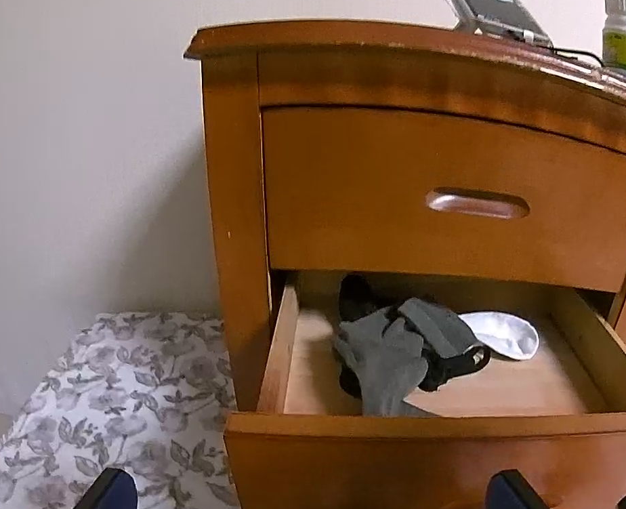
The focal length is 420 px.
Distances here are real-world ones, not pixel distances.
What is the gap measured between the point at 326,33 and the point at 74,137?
2.133 feet

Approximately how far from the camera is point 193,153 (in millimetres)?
721

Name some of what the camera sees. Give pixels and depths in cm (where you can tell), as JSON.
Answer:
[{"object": "grey garment", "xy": [383, 363], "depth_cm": 33.7}, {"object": "phone", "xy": [494, 7]}, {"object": "wooden bedside cabinet", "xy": [447, 72], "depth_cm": 30.1}]

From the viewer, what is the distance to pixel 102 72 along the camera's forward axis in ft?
2.166

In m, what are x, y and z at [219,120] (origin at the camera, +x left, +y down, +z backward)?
(0.075, -0.113, -0.325)

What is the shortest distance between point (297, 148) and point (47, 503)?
52.4 cm

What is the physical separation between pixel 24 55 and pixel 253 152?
705 millimetres

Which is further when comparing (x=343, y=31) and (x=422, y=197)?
(x=422, y=197)

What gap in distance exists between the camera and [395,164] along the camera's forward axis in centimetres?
33.8

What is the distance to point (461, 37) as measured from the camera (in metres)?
0.269

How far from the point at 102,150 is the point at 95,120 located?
0.213ft

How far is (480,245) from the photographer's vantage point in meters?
0.361

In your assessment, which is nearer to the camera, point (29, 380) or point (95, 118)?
point (95, 118)

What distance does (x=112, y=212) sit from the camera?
773 millimetres

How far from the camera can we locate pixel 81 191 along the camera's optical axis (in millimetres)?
757

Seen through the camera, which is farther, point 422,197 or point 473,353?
point 473,353

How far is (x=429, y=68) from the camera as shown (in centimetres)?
30.1

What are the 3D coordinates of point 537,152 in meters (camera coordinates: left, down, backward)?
(-0.193, -0.099, -0.322)
